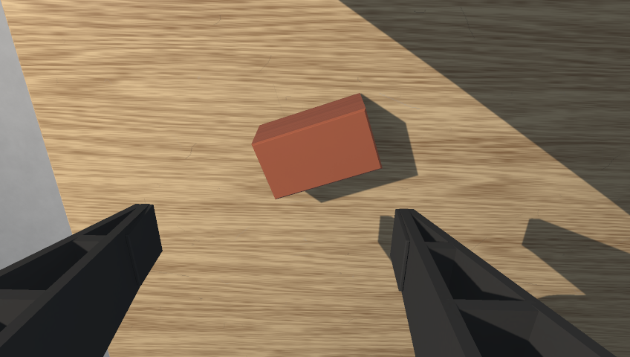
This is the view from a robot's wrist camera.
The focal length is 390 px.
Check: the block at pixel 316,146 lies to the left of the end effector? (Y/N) N
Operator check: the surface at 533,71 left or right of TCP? Right, judging by the image.
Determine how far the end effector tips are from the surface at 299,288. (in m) approx 0.162 m
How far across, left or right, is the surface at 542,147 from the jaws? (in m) 0.140 m to the right, approximately.
